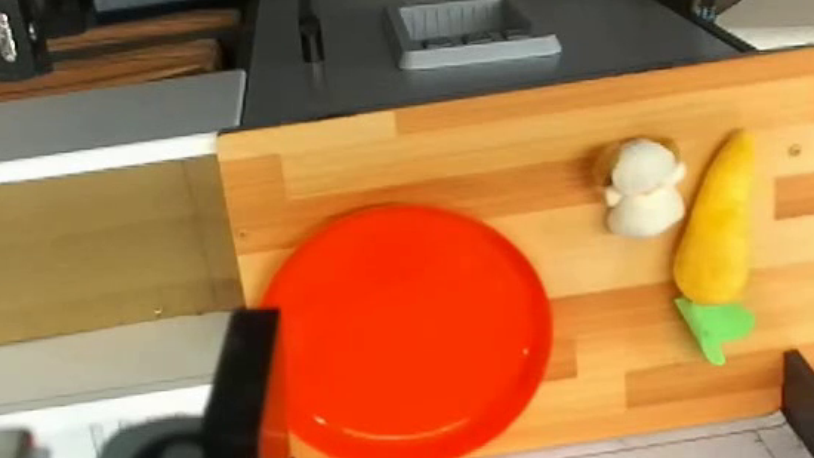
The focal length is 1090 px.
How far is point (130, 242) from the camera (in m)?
0.76
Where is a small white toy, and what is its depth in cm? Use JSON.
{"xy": [644, 188], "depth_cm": 62.8}
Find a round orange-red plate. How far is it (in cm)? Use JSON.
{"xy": [410, 331], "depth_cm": 69.1}
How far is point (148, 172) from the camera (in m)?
0.74
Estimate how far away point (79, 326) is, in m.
0.78
